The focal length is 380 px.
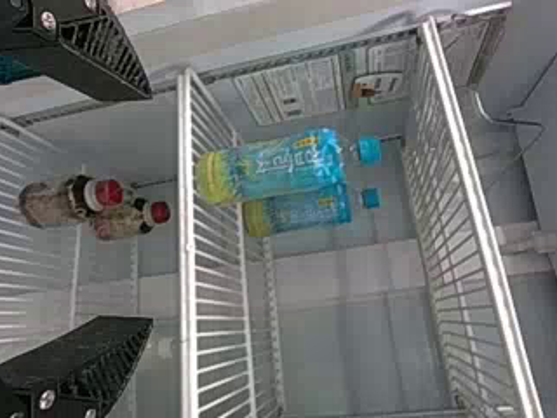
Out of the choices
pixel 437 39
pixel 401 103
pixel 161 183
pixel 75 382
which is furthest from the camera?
pixel 161 183

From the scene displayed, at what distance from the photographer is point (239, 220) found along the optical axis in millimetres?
557

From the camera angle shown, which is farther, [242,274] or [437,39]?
[242,274]

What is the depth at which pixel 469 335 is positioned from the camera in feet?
1.467

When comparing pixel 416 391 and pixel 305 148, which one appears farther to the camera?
pixel 416 391

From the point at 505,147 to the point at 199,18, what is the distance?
0.561 metres

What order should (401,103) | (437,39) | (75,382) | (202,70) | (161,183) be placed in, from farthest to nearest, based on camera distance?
1. (161,183)
2. (401,103)
3. (202,70)
4. (437,39)
5. (75,382)

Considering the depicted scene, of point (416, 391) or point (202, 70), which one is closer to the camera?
point (202, 70)

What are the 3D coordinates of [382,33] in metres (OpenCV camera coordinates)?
(0.122, -0.206, 0.438)

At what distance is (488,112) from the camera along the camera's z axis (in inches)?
25.08

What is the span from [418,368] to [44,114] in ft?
2.256

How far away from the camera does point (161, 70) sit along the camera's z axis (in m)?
0.468

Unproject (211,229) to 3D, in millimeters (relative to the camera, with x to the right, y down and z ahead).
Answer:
(-79, 24, 449)

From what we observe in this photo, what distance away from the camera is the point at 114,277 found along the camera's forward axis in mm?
771

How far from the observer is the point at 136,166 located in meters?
0.711

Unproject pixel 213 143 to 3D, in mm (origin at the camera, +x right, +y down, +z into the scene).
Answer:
(-89, -90, 521)

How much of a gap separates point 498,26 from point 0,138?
2.212 feet

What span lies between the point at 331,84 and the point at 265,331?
1.415 feet

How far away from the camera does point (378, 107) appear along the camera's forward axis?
1.929 ft

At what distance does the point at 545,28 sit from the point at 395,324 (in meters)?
0.478

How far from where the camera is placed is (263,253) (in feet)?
2.331

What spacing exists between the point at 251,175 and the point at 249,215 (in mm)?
168

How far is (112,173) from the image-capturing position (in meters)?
0.727
